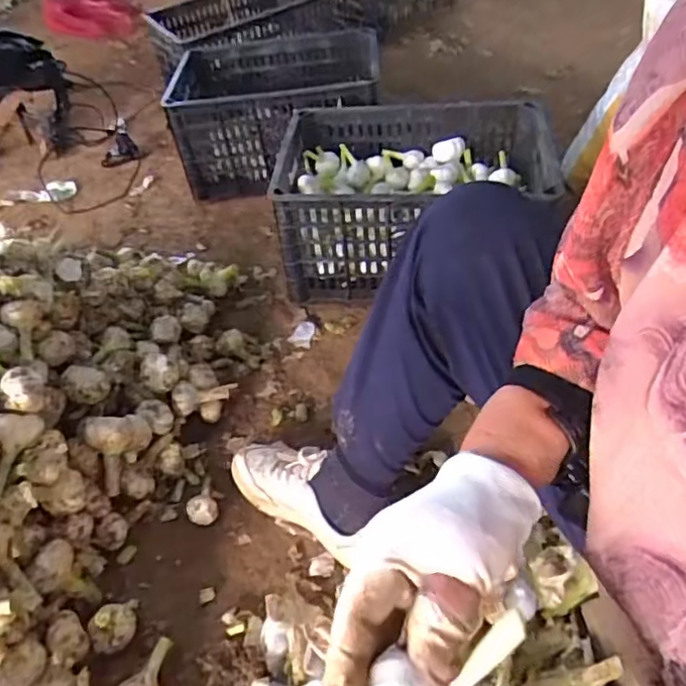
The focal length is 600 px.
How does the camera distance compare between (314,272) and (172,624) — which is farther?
(314,272)

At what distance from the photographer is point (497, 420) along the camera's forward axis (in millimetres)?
379

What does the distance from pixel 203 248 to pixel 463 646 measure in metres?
1.10

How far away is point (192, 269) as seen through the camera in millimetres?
1156

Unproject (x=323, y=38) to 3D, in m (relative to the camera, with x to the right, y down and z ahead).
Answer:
(-0.048, -0.735, 1.454)

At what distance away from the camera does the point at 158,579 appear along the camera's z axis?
2.497 feet

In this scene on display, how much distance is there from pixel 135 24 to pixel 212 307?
2039mm

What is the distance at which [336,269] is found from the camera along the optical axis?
3.434ft

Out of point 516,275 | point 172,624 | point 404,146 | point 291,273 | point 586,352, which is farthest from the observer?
point 404,146

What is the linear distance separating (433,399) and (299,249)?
17.76 inches

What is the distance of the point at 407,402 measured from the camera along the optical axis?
2.151 ft

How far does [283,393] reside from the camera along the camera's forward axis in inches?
38.85

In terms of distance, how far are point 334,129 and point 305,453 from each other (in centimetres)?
69.0

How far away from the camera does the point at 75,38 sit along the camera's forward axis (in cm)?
228.8

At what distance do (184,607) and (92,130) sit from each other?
4.728 ft

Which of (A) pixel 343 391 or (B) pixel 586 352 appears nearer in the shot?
(B) pixel 586 352

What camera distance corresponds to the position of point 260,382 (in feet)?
3.32

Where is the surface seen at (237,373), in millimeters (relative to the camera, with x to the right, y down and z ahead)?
(-182, 53, 1040)

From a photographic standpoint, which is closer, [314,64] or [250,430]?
[250,430]

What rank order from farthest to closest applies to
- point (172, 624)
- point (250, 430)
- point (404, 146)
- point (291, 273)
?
1. point (404, 146)
2. point (291, 273)
3. point (250, 430)
4. point (172, 624)

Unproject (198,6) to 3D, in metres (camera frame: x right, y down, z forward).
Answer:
(-0.449, -1.042, 1.864)

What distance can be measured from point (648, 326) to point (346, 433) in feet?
1.47

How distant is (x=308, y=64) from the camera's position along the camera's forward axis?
1444 mm
